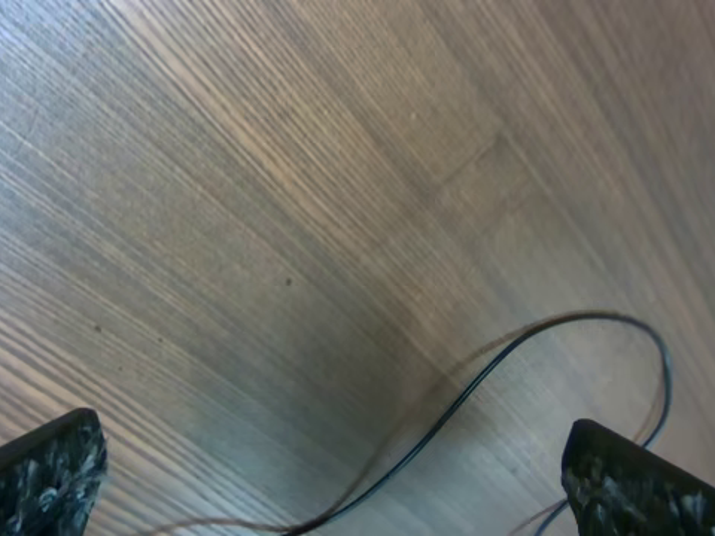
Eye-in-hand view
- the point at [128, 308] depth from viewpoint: 9 inches
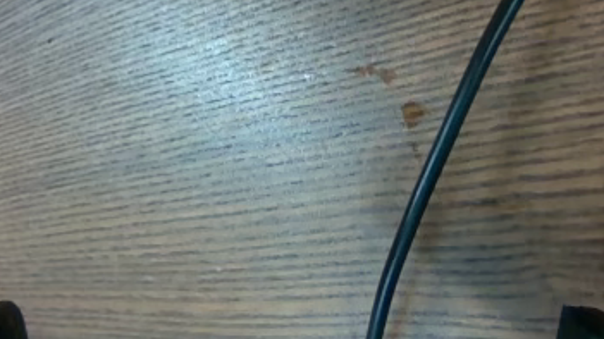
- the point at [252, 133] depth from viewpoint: 6 inches
